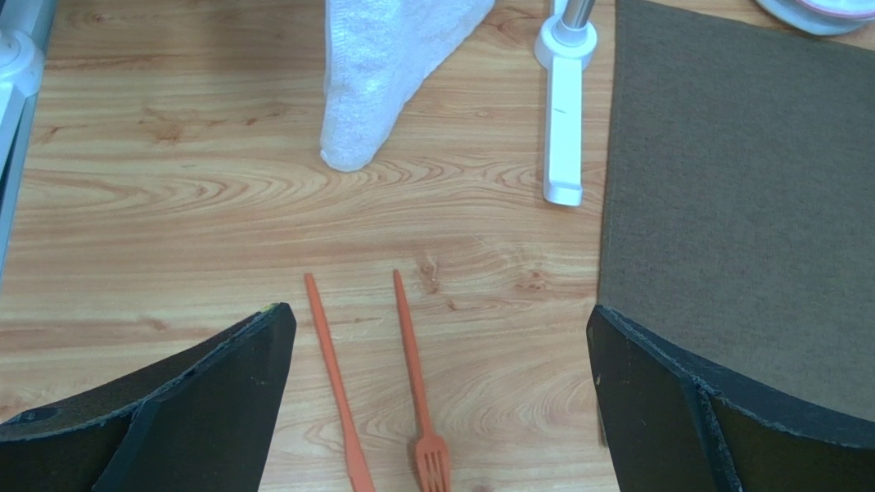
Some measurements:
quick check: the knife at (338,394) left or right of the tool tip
left

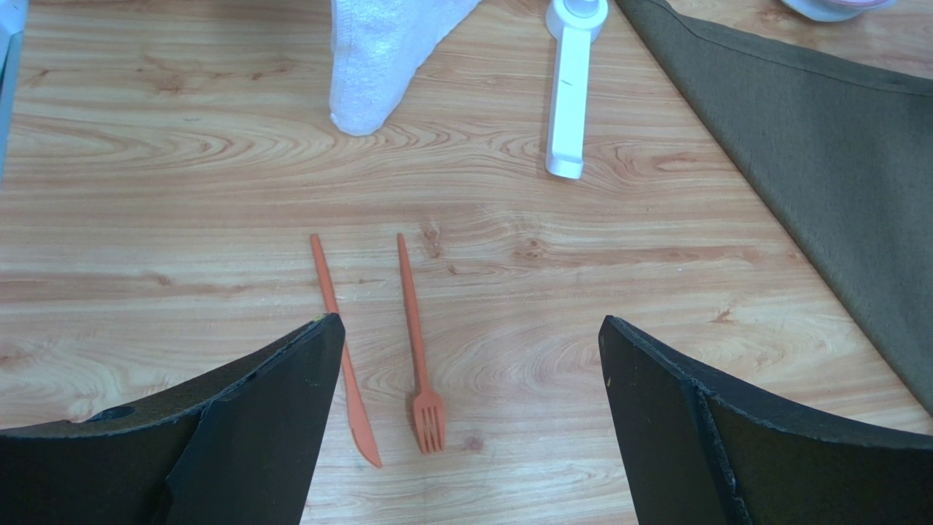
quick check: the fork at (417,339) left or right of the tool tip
left

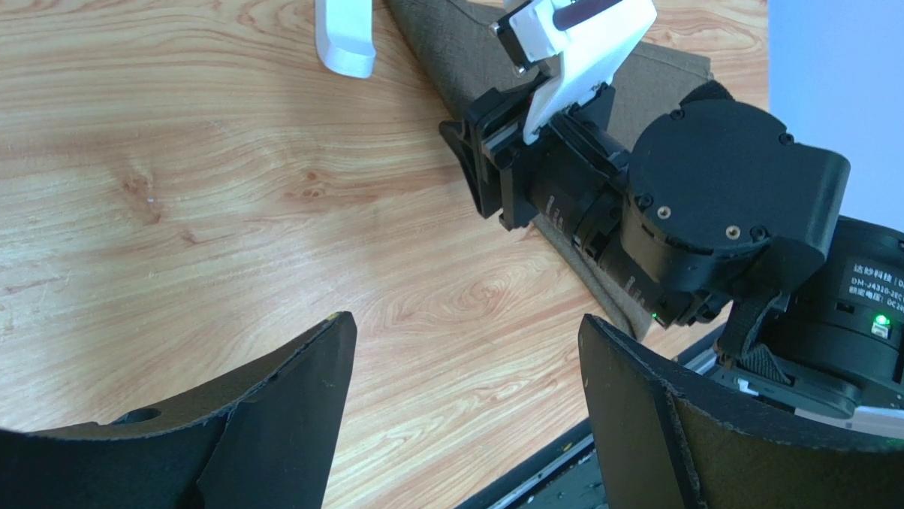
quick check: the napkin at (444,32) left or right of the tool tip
left

